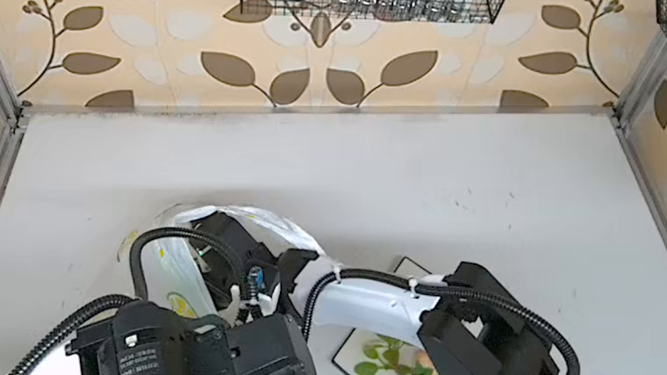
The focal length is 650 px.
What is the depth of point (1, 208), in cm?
109.8
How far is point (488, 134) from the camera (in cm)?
120.0
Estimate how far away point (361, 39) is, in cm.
115.0
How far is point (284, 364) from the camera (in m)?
0.457
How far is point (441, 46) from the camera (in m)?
1.159
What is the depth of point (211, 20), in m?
1.109
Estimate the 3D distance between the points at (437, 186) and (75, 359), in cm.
90.5
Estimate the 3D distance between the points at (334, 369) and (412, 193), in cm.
35.6
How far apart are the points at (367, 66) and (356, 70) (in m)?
0.022
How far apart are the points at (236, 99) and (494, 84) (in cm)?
49.2
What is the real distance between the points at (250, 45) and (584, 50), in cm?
60.0
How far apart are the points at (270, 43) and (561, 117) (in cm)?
56.4
